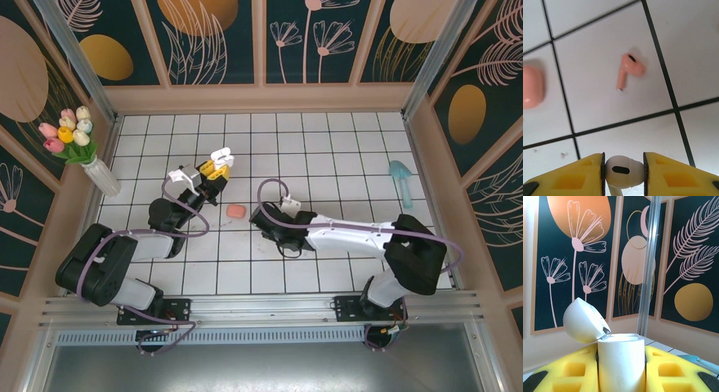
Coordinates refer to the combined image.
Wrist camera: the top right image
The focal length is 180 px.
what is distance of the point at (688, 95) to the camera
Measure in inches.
5.6 in
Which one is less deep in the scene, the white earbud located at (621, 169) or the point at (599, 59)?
the white earbud located at (621, 169)
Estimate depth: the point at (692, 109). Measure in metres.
0.141 m
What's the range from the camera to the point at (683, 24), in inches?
5.7 in
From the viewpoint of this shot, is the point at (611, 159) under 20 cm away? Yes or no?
yes
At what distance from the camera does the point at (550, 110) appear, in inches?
7.3 in
